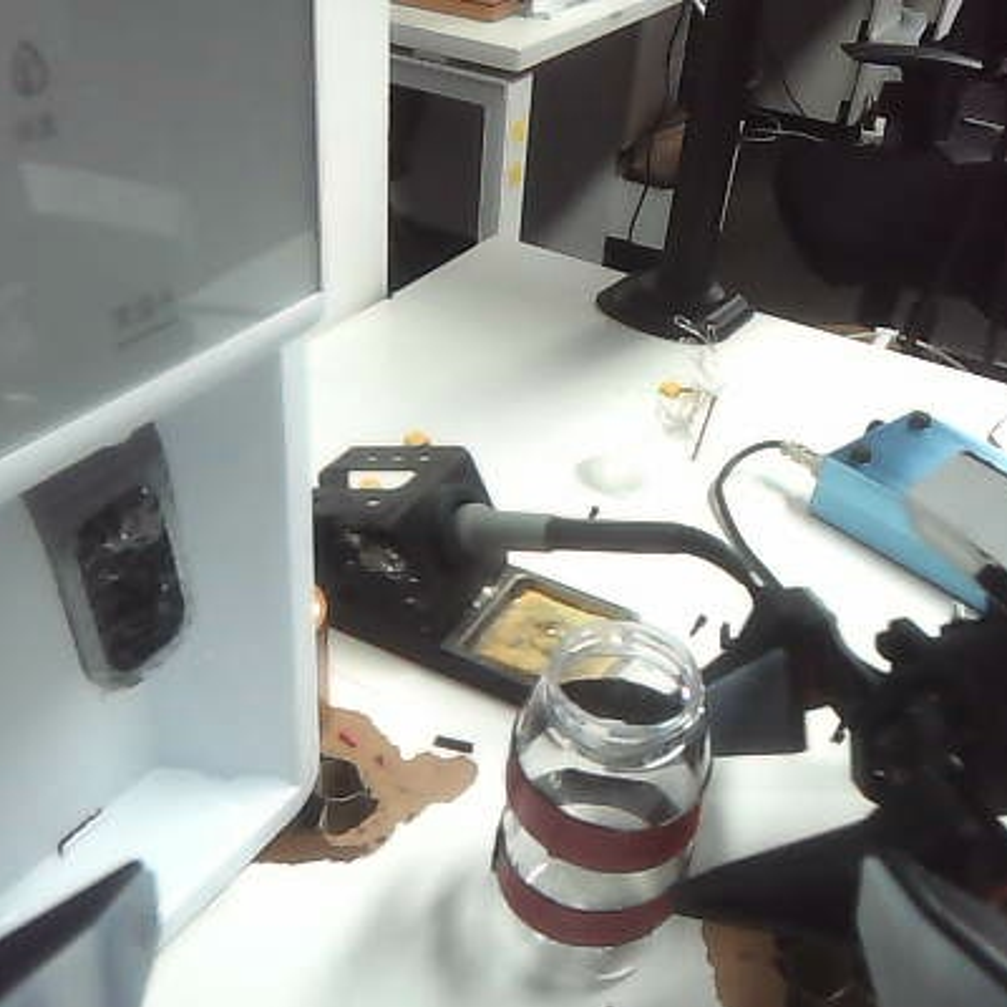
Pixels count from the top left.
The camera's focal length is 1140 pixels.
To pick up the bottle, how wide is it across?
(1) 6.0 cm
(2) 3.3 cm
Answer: 1
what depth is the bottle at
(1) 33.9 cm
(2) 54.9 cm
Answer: 1
